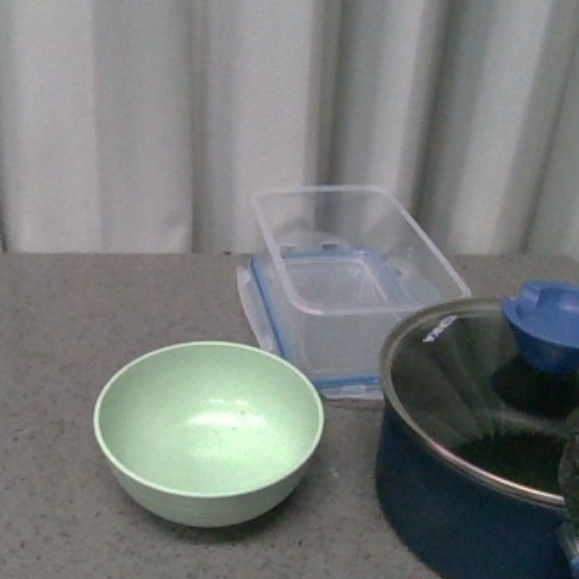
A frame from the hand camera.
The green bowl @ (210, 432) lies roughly 0.37 meters from the fingertips.
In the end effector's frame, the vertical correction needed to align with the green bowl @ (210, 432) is 0.24 meters down.
